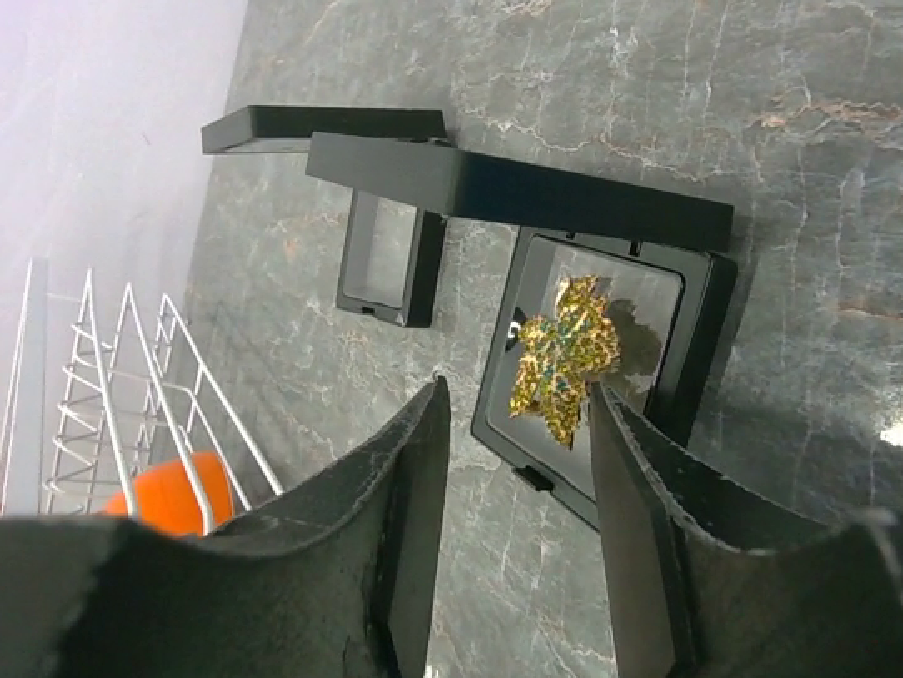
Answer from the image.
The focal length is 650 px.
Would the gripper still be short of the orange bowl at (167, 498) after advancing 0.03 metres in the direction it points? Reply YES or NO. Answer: YES
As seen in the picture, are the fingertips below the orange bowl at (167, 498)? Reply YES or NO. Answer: NO.
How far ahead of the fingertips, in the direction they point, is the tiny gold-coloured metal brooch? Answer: 0.012 metres more.
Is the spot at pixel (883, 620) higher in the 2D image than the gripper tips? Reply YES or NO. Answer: NO.
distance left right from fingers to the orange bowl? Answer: I'd say 0.181 metres left.
